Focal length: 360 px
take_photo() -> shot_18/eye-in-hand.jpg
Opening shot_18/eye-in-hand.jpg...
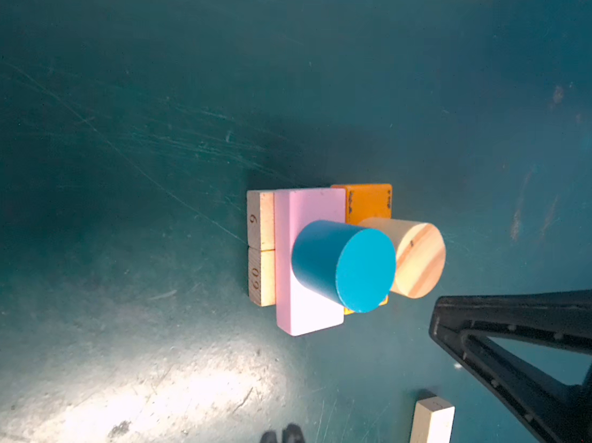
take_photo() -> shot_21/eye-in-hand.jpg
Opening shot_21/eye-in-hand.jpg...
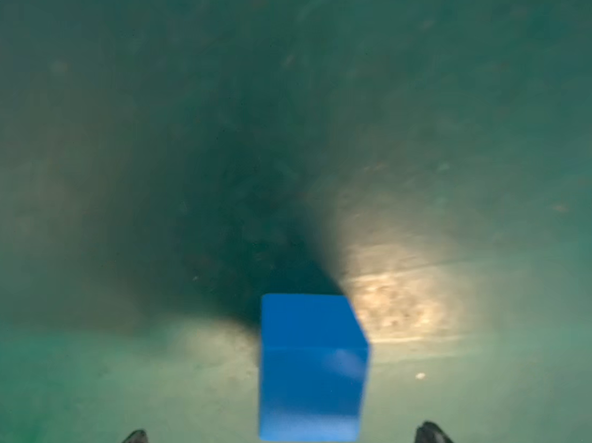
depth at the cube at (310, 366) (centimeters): 9.5
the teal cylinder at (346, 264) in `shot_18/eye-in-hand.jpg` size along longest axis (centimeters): 4.2
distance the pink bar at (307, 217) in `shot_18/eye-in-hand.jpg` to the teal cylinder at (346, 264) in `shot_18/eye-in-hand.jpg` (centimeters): 3.2
